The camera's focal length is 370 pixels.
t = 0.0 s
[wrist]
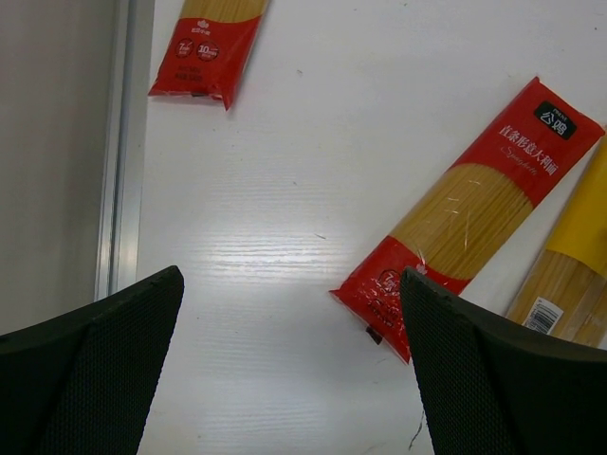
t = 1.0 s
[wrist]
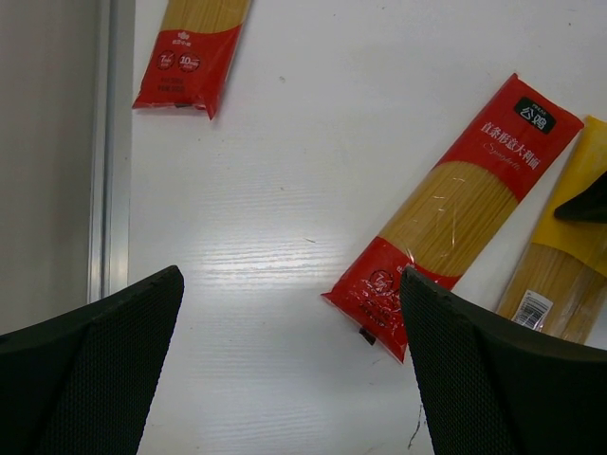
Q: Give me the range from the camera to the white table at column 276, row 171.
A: 14.4 inches.
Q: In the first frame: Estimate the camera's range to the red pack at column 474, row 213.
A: 13.0 inches.
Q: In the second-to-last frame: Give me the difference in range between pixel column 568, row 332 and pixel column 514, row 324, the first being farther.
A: 9.0 inches.
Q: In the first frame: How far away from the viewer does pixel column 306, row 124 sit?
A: 14.6 inches.
